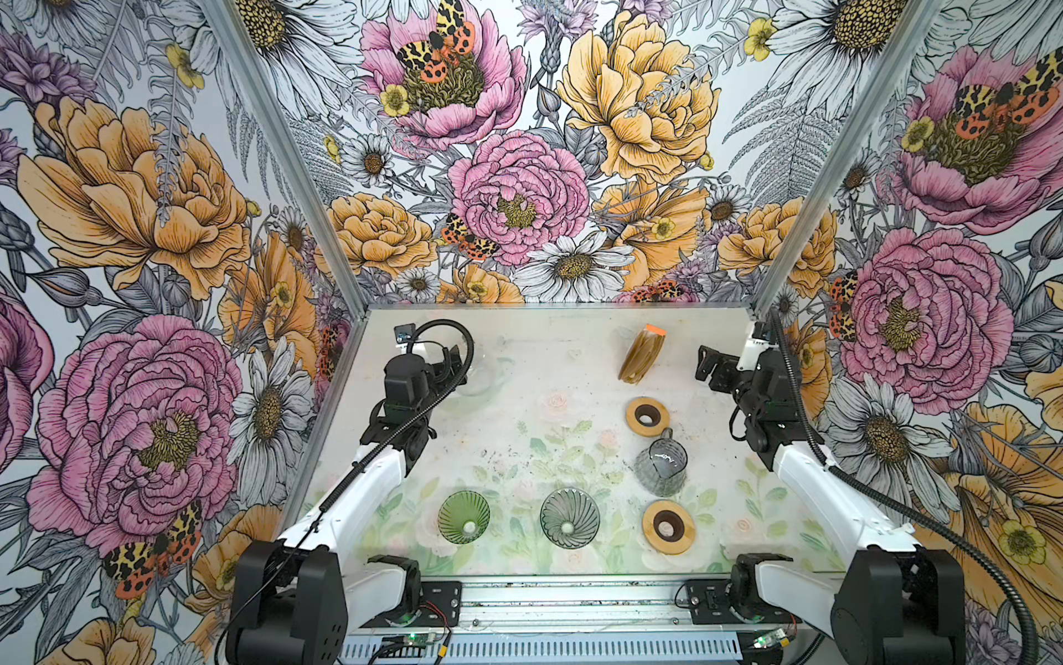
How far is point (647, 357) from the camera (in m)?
1.034
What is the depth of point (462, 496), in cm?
81.2
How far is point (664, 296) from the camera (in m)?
1.281
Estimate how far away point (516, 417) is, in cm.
100.4
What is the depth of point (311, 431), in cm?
103.1
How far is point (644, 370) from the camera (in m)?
1.037
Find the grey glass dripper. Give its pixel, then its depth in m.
(570, 518), 0.830 m
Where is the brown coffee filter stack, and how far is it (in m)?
(643, 353), 1.044 m
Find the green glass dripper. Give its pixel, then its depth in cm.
(464, 516), 81.8 cm
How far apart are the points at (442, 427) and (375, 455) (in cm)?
45.2
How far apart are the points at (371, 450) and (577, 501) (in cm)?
41.4
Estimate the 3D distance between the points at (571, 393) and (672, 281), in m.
0.473
